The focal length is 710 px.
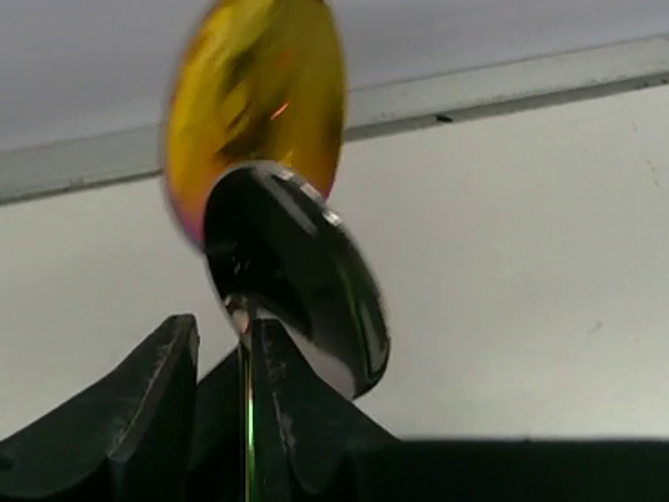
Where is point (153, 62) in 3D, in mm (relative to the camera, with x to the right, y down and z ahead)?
(-81, -84, 309)

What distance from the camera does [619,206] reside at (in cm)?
32.7

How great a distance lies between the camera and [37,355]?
298 mm

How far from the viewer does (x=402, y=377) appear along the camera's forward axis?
0.977ft

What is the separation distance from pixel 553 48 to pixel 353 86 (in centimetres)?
9.9

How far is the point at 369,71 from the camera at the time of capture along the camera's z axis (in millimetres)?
347

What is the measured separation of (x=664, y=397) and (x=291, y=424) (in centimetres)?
25.1

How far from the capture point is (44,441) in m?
0.079

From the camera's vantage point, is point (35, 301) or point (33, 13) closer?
point (33, 13)

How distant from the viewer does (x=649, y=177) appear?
1.090 feet

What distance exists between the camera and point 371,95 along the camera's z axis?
35.0 cm

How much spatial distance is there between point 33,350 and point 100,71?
127 mm

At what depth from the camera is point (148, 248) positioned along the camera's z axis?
31.7 cm

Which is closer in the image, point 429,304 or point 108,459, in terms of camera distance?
point 108,459

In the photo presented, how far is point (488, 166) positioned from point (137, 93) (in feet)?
0.544

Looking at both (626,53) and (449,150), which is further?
(626,53)

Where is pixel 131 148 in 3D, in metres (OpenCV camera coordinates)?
(-0.100, -0.051, 0.343)
